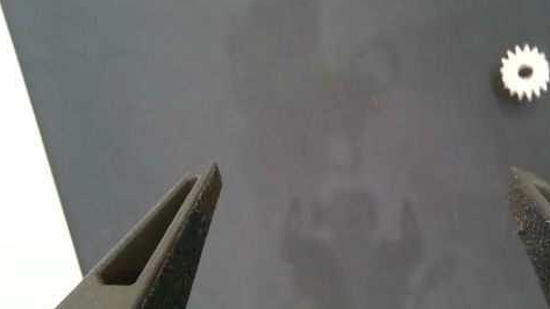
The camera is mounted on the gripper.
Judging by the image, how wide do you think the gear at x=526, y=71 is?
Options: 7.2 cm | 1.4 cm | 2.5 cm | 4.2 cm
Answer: 4.2 cm
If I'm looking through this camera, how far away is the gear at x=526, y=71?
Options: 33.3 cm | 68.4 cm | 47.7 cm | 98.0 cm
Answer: 33.3 cm
